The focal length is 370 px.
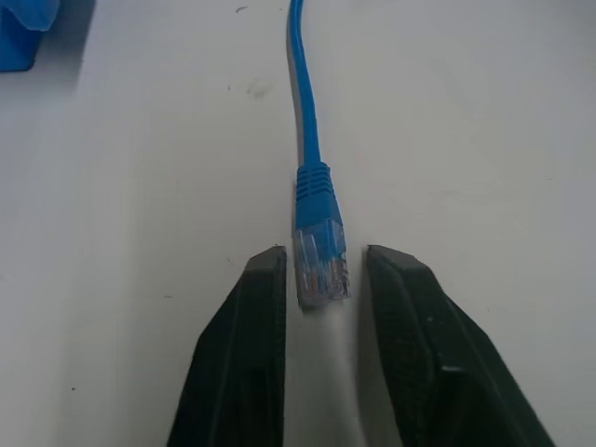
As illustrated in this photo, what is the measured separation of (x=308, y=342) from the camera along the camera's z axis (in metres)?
0.09

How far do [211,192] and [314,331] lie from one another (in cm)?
5.3

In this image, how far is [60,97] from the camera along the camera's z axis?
143 millimetres

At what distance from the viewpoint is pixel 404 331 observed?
0.227 feet

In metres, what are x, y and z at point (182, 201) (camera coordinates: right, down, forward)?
(-0.035, -0.007, 0.114)

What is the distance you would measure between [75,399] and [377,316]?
76 mm

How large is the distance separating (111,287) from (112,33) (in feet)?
0.39

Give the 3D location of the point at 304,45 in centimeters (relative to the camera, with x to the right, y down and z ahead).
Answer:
(0.3, -7.1, 14.6)

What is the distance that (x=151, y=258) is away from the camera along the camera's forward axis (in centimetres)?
10.6

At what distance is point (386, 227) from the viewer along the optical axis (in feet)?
0.35

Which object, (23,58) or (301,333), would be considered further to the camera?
(23,58)

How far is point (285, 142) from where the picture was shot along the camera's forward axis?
0.12 metres

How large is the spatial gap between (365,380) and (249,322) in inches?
1.48

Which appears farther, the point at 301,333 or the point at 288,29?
the point at 288,29

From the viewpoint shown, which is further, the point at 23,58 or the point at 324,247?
the point at 23,58

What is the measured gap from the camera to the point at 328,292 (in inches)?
3.63

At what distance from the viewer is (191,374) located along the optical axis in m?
0.06

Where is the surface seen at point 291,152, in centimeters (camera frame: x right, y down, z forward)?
(-0.2, -2.4, 12.0)

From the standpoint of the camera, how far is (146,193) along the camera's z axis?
0.380ft

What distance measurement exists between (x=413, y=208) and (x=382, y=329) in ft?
0.14
